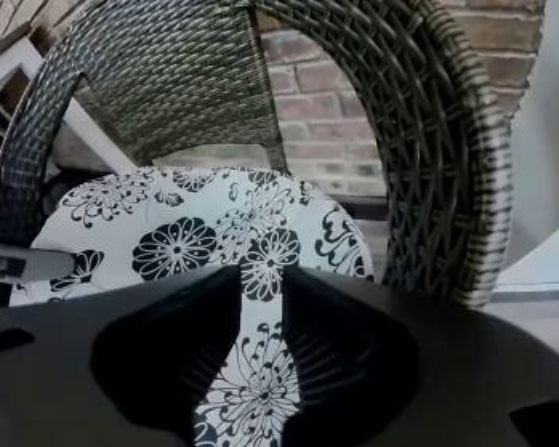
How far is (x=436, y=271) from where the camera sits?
0.106m

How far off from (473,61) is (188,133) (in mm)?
335

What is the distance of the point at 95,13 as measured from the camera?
0.189m

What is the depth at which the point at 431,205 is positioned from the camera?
4.21 inches

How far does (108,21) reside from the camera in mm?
198

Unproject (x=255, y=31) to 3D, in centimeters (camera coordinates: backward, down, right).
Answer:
(-18.9, -18.9, -2.3)

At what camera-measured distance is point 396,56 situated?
0.095 meters

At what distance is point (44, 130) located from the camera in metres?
0.256

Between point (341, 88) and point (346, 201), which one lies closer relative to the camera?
point (341, 88)

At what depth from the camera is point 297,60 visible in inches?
11.89

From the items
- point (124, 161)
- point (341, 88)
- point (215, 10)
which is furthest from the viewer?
point (124, 161)

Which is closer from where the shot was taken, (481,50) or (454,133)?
(454,133)

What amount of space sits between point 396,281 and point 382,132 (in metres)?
0.093

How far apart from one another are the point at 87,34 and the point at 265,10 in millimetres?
271

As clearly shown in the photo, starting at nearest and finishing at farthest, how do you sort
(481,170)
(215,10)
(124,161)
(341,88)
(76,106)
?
(481,170) → (215,10) → (341,88) → (76,106) → (124,161)

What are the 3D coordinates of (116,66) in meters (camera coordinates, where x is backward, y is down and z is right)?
(-0.240, -0.199, -0.227)

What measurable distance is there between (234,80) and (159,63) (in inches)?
4.30

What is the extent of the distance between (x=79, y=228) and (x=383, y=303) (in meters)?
0.298

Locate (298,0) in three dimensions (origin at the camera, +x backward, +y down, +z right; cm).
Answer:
(-12.5, -15.7, 1.6)

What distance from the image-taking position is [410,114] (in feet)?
0.341

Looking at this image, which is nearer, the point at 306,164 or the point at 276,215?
the point at 276,215

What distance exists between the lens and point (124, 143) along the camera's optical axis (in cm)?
32.4

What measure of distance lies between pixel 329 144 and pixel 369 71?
0.345 metres
